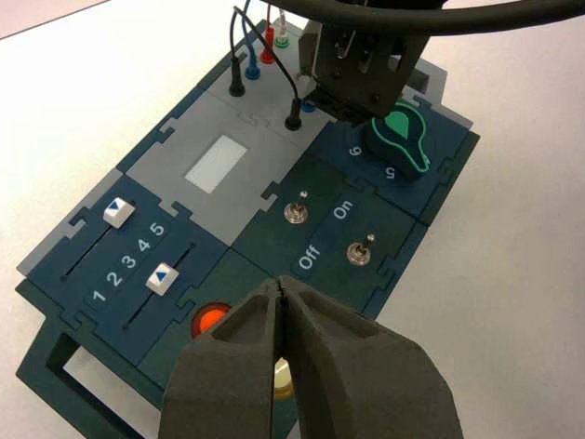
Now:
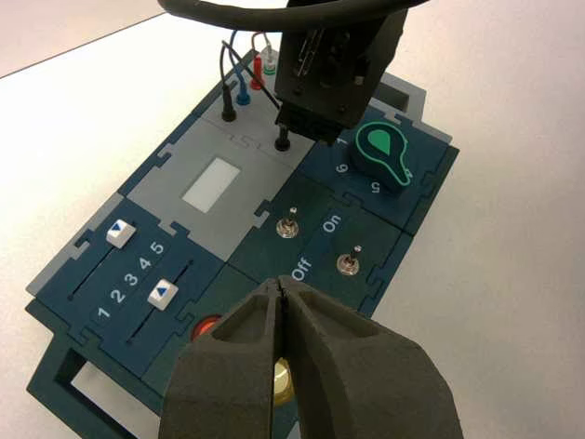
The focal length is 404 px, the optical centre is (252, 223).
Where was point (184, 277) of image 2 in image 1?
[185, 261]
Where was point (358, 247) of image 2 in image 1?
[371, 236]
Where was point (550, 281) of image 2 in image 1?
[563, 277]
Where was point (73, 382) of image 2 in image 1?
[66, 367]
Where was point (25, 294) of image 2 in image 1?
[16, 273]
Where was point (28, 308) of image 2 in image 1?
[19, 288]
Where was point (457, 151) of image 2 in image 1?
[477, 137]
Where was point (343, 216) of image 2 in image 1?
[355, 202]
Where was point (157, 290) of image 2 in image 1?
[156, 274]
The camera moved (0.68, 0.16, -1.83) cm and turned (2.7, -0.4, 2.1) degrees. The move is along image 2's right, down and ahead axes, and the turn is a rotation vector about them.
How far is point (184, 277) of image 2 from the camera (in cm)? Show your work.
Same point in image 1: (185, 261)
Lens distortion: small
Without the rotation = (185, 261) rotated by (-2.7, 0.4, -2.1) degrees = (189, 283)
Parallax in y = 283 - 277 = 6 px, too small to triangulate
Depth ≈ 29.7 cm
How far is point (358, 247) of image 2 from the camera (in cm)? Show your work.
Same point in image 1: (371, 236)
Lens distortion: small
Without the rotation = (371, 236) rotated by (-2.7, 0.4, -2.1) degrees = (375, 251)
Parallax in x = 375 - 358 = 17 px
Pixels from centre = 375 - 252 = 123 px
Depth = (focal length * move right - pixels from centre * move ahead) / parallax = (404 * 0.68 - 123 * (-1.83)) / 17 = (274.72 - (-225.09)) / 17 = 499.81 / 17 = 29.4 cm
